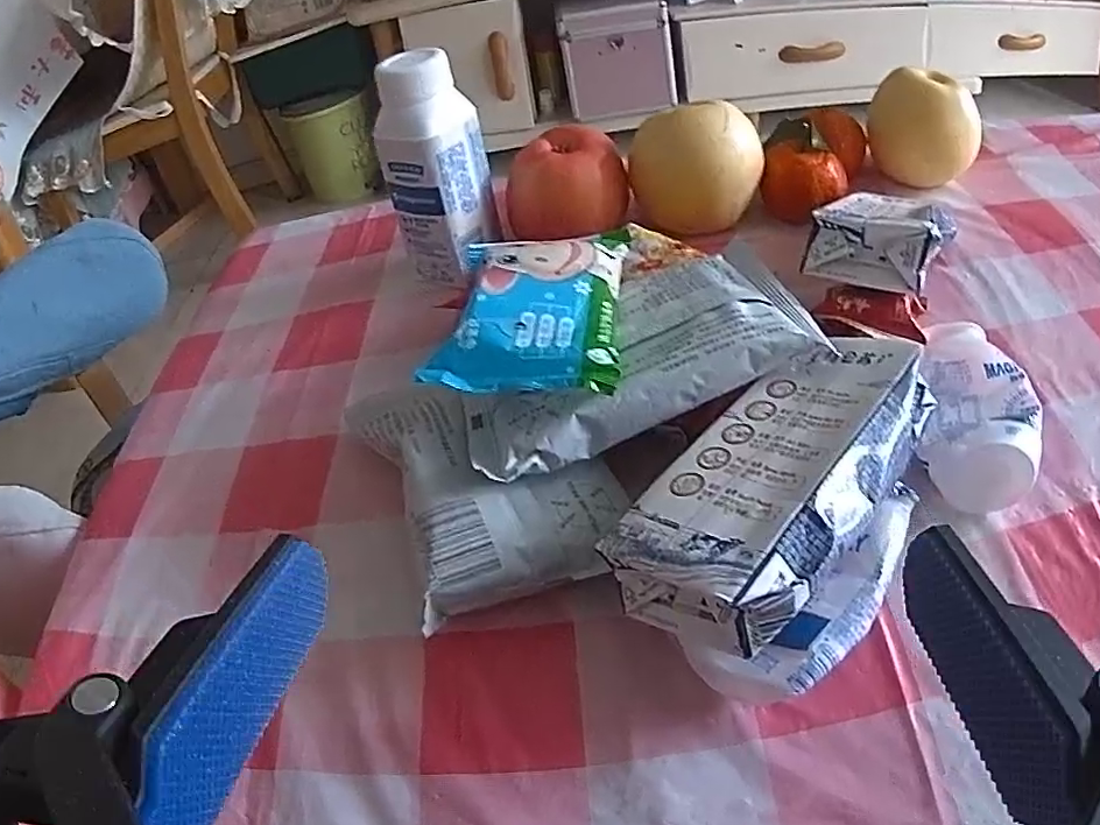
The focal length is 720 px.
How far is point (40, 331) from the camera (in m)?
0.537
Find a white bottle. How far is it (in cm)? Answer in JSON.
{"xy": [431, 154], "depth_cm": 36.1}
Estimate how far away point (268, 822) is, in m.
0.182
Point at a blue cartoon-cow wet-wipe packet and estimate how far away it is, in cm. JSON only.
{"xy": [535, 328], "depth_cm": 26.6}
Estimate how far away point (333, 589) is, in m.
0.260
